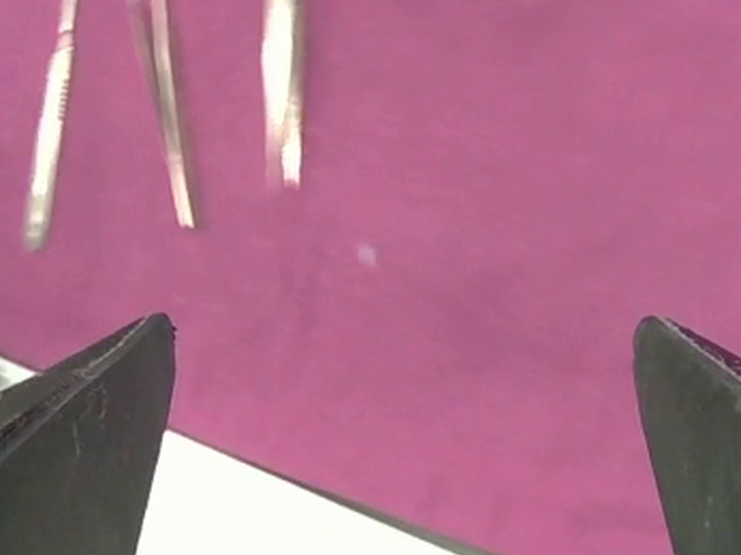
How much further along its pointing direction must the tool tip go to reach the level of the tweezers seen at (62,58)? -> approximately 242 millimetres
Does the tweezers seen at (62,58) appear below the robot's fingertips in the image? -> nope
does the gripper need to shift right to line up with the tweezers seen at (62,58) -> nope
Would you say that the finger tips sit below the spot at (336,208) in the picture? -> yep
